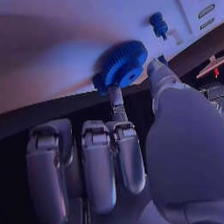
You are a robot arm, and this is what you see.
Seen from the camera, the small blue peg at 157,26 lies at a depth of 0.093 m.
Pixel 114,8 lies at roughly 0.075 m from the camera.
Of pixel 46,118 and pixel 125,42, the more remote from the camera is pixel 46,118.
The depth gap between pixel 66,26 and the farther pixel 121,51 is 0.046 m.
